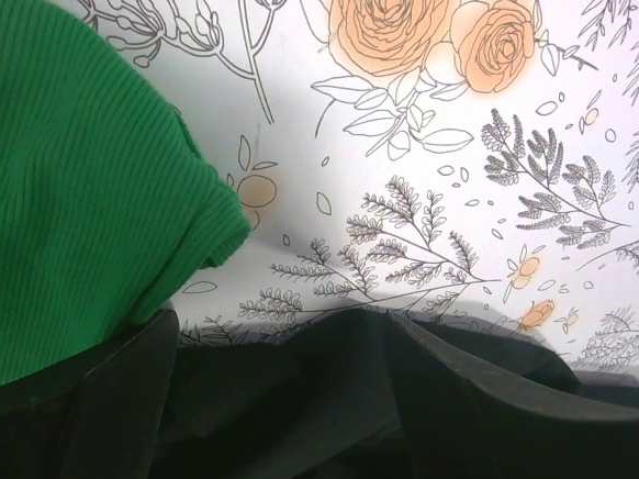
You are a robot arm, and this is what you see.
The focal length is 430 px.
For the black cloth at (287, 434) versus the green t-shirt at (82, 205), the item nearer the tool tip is the black cloth.
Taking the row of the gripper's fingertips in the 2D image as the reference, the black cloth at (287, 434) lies below it.
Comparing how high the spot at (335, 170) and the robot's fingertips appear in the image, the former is higher.
